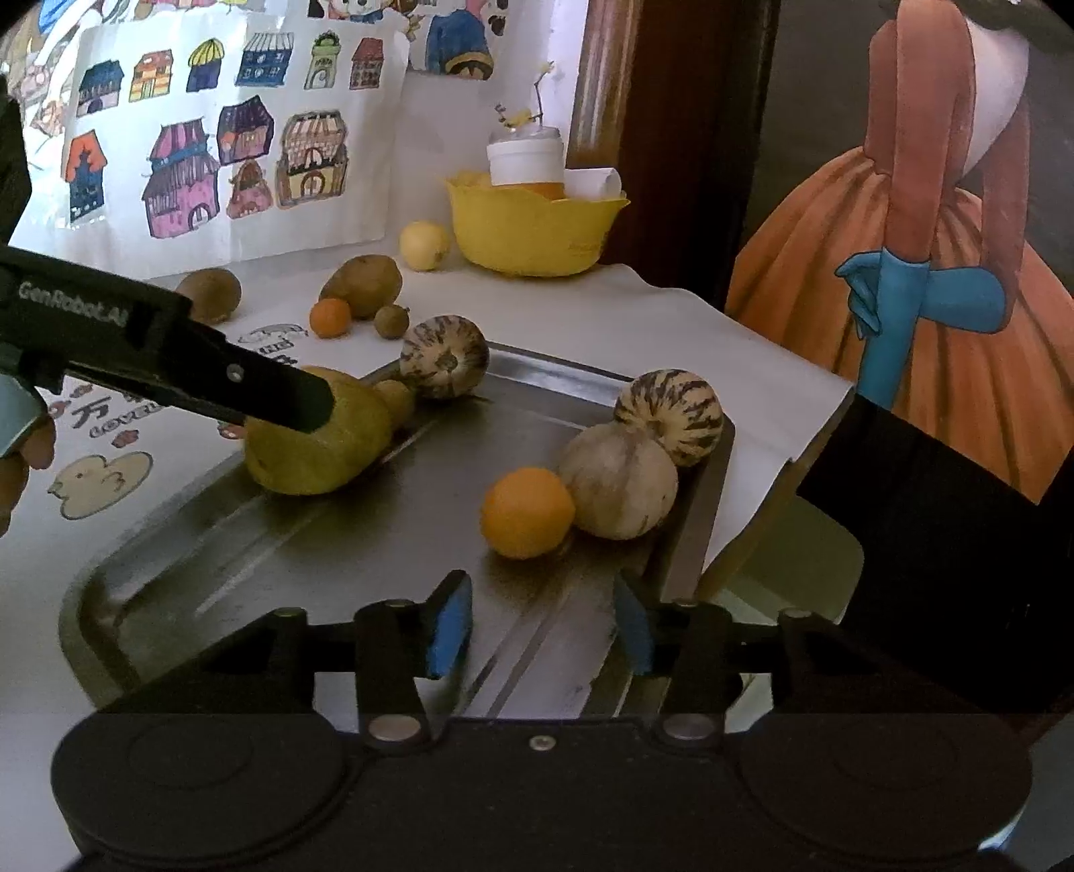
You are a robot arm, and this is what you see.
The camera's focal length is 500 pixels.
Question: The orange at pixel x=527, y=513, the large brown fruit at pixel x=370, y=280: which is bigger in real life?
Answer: the large brown fruit

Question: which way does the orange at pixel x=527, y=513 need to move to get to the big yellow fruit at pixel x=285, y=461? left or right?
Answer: left

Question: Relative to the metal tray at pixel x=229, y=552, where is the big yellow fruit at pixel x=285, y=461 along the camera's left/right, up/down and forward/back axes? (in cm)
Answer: right 2.6 cm, up 3.7 cm, forward 0.7 cm

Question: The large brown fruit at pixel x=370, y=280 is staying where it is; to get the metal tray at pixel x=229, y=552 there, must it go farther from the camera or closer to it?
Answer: farther

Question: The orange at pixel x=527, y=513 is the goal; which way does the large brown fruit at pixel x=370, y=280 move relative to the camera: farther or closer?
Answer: closer

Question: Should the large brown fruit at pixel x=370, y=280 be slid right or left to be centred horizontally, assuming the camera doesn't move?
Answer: right

